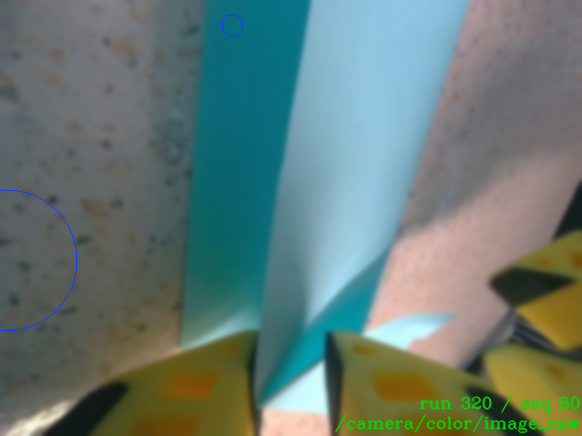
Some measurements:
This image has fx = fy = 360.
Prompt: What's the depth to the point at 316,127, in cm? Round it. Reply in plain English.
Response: The point at 316,127 sits 10 centimeters from the camera.

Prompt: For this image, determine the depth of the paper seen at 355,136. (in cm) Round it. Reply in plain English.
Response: The paper seen at 355,136 sits 11 centimeters from the camera.

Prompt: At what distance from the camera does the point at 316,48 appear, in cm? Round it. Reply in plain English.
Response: The point at 316,48 has a depth from the camera of 9 centimeters.

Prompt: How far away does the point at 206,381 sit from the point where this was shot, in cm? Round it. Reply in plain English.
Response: Along the camera's viewing axis, the point at 206,381 is 7 centimeters out.

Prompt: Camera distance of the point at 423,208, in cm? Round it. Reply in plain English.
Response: The depth of the point at 423,208 is 17 centimeters.

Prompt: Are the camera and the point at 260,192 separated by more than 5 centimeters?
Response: Yes.

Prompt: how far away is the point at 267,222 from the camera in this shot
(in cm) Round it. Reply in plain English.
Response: The point at 267,222 has a depth from the camera of 10 centimeters.

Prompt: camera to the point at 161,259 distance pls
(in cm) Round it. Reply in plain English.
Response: From where the picture was taken, the point at 161,259 is about 8 centimeters away.

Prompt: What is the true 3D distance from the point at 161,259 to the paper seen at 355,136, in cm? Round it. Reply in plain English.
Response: As the crow flies, the point at 161,259 to the paper seen at 355,136 is 7 centimeters.

